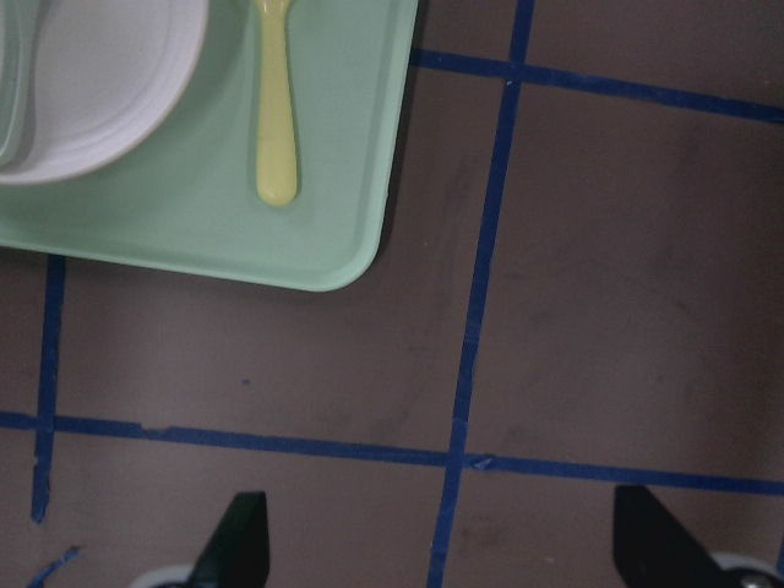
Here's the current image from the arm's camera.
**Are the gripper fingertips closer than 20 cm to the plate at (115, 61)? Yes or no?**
no

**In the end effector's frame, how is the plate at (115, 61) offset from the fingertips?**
left: 16.3 cm / up: 16.8 cm / forward: 16.0 cm

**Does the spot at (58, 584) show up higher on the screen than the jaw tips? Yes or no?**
no

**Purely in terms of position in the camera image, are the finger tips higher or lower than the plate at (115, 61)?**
lower

